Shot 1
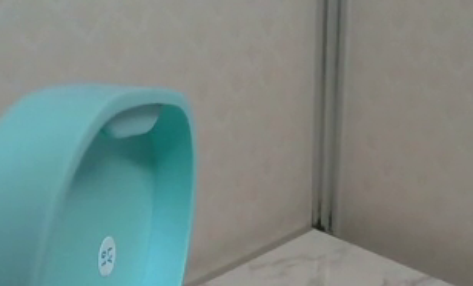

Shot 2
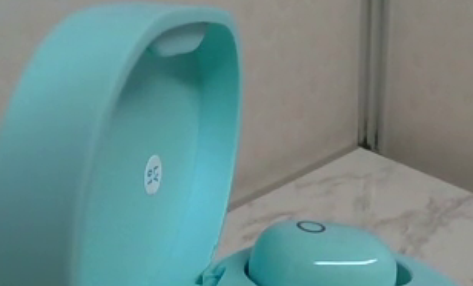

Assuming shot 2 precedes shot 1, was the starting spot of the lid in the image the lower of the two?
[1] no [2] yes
1
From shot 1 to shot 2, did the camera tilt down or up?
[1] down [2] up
1
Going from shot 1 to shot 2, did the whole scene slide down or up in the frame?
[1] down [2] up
2
